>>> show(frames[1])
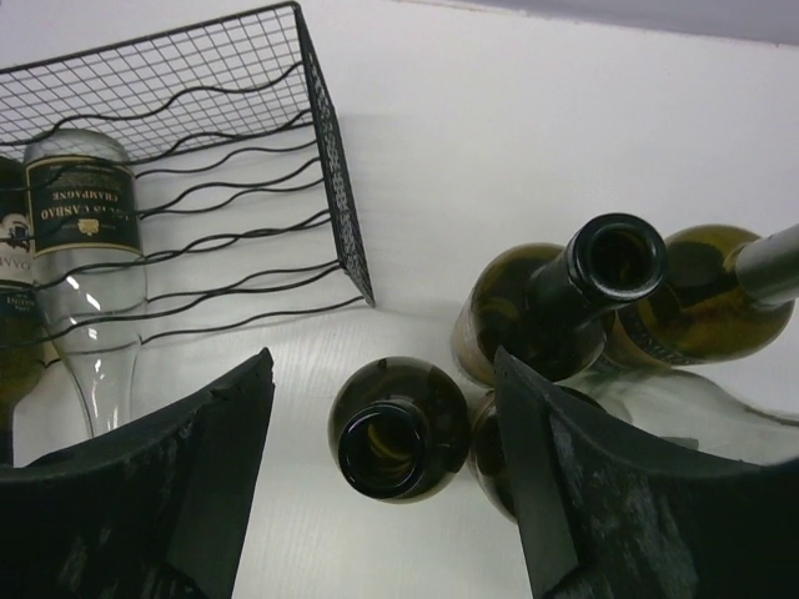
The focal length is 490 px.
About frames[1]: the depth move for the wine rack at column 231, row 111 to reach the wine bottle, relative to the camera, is closer
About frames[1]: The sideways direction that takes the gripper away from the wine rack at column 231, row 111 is right.
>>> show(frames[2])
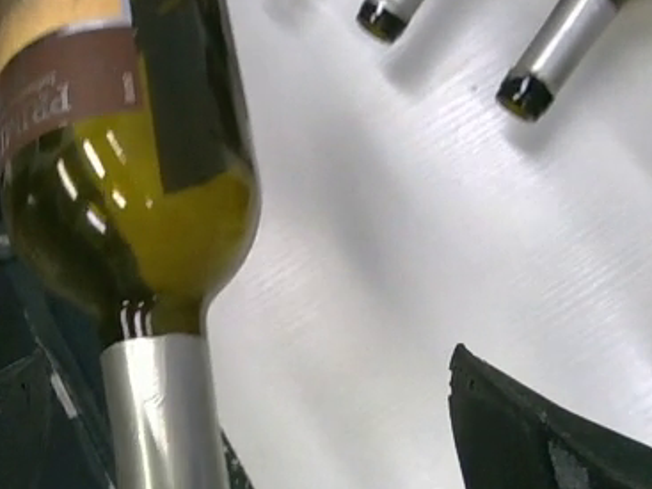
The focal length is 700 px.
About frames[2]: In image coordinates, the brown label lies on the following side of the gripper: left.
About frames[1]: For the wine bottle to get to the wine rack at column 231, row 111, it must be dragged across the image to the left.
